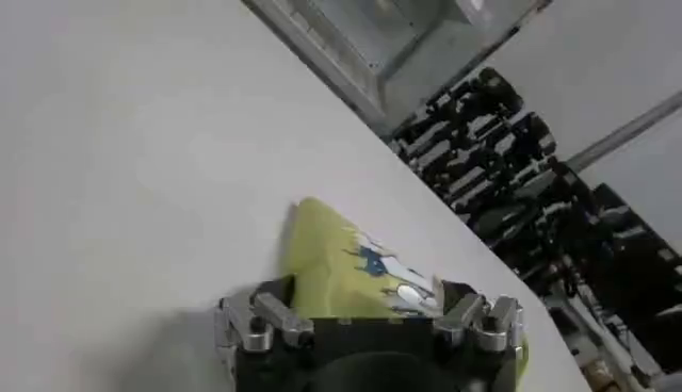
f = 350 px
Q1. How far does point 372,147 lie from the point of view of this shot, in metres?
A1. 0.534

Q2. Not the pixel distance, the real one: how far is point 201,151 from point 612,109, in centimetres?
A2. 197.4

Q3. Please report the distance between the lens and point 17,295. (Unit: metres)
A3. 0.119

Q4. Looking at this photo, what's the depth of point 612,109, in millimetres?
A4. 1620

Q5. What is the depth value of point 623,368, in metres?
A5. 1.394

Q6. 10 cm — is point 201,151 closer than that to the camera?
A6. no

